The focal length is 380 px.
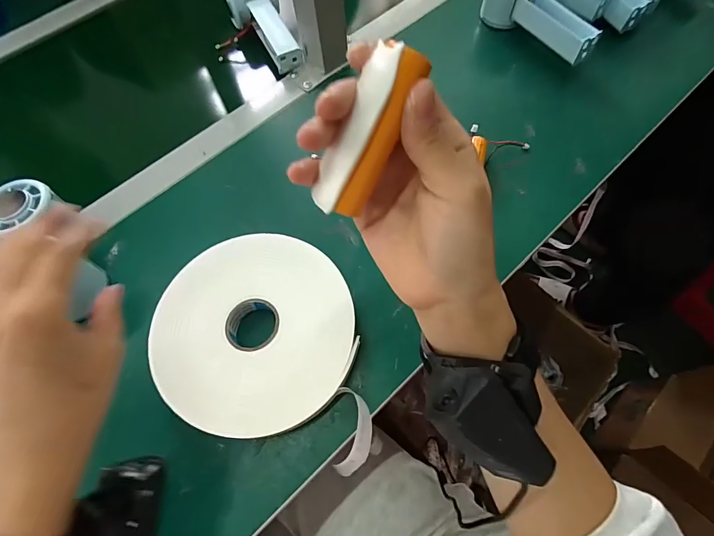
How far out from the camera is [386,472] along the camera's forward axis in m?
0.423

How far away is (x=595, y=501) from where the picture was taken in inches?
8.73

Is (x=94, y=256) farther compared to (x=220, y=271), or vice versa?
(x=94, y=256)

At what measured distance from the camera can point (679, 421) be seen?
0.766m

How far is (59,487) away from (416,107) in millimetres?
251

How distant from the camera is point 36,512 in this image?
0.188 m

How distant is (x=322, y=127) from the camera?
6.09 inches

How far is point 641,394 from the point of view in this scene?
910 millimetres

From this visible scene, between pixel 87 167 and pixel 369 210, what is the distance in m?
1.157

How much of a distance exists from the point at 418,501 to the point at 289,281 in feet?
0.940

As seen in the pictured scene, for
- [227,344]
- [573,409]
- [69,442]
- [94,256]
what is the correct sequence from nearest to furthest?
[69,442] → [227,344] → [94,256] → [573,409]

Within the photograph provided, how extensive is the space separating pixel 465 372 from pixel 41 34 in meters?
0.699

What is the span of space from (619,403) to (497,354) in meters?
0.949

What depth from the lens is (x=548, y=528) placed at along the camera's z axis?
0.223 meters

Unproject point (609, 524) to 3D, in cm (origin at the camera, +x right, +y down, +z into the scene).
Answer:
(14.2, 14.5, 21.7)

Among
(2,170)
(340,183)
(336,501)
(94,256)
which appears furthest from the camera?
(2,170)

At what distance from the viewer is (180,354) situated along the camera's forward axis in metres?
0.295

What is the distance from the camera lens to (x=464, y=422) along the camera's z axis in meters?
0.160

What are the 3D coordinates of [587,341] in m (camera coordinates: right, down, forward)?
(0.404, 0.129, 0.675)

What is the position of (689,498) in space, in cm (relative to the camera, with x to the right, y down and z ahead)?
(57.9, 40.2, 67.0)

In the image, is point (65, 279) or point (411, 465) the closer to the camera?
point (65, 279)

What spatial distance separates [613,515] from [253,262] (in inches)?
11.55

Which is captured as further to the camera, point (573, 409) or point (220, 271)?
point (573, 409)
